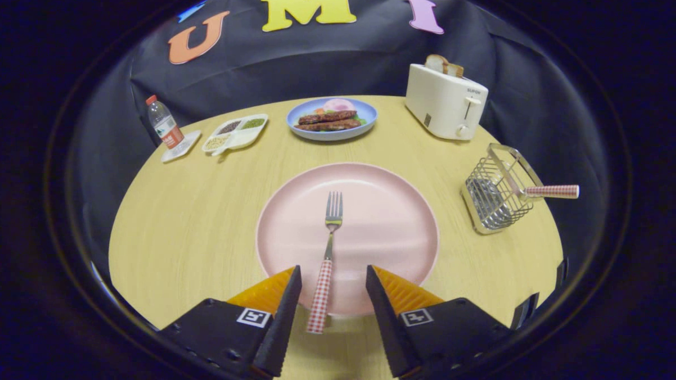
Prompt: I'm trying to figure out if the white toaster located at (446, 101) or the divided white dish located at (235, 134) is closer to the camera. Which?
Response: The white toaster.

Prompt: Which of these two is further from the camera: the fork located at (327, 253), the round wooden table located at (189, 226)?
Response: The round wooden table.

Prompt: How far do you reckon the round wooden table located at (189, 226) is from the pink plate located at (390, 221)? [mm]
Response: 300 mm.

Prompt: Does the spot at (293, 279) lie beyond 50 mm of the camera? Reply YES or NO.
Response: YES.

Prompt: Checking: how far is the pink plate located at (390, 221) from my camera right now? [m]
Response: 0.205 m.

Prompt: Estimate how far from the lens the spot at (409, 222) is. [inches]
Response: 7.9 in.

